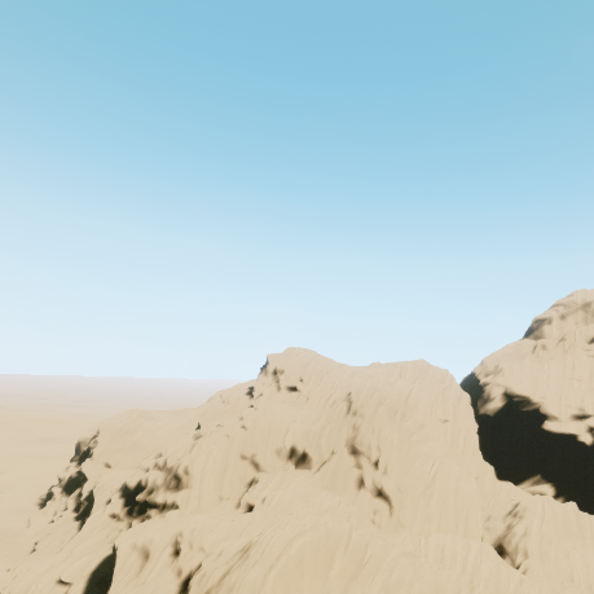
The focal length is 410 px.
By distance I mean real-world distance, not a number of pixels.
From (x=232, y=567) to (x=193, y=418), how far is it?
45.2m

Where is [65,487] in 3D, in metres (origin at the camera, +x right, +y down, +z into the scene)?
(-34.97, 29.63, 66.86)

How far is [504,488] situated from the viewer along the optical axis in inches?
1885

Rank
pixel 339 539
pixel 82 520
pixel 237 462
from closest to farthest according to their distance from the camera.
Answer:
pixel 339 539 → pixel 237 462 → pixel 82 520

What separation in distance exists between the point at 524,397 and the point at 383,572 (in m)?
33.6

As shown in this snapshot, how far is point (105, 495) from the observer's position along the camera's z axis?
51100mm

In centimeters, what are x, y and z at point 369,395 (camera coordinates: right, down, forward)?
(842, 1141, 4594)

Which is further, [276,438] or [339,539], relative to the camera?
[276,438]

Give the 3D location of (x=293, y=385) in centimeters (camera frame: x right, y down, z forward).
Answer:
(-18, 1215, 5553)

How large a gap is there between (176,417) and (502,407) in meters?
50.5

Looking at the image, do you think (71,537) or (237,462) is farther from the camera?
(71,537)

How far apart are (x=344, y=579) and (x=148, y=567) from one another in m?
15.8

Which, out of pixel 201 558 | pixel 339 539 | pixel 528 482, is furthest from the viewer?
pixel 528 482

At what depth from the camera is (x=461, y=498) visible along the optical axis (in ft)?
121

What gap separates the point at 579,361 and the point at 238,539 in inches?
1846

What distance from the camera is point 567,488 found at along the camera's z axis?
4507 centimetres

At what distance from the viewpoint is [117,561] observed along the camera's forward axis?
35039mm

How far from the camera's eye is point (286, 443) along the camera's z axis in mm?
42380

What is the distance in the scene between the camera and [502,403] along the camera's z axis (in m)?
51.5

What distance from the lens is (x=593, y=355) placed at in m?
50.7

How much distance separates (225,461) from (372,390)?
56.5 feet

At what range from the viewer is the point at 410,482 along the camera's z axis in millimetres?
37605

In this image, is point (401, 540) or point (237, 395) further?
point (237, 395)
